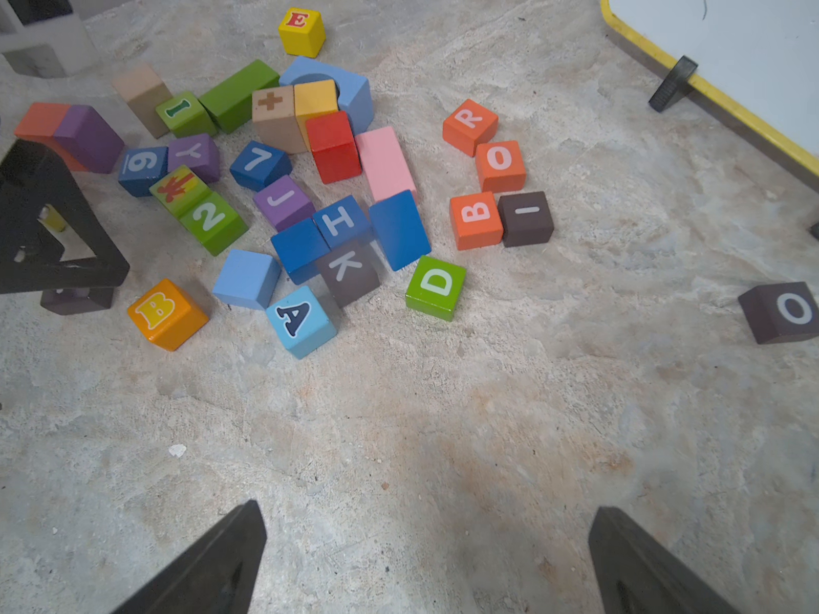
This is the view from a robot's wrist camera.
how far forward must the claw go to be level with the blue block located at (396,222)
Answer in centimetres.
16 centimetres ahead.
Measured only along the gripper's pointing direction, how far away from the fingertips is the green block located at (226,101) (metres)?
Roughly 0.26 metres.
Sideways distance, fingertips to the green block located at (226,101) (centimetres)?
16 centimetres left, approximately.
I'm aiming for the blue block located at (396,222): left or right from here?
Left.
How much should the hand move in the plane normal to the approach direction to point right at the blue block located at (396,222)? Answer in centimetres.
You'd move 2 centimetres left and 4 centimetres up.
